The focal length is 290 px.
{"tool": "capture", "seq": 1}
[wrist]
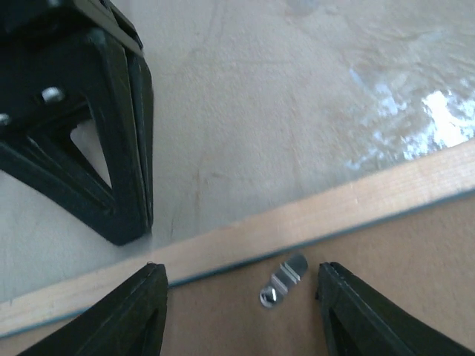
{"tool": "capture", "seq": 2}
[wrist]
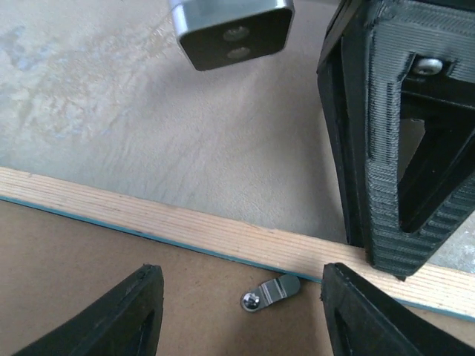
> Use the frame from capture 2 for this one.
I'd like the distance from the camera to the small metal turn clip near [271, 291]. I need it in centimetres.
I'd estimate 11cm.
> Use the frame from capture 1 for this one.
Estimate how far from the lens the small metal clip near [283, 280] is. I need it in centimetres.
I'd estimate 10cm.
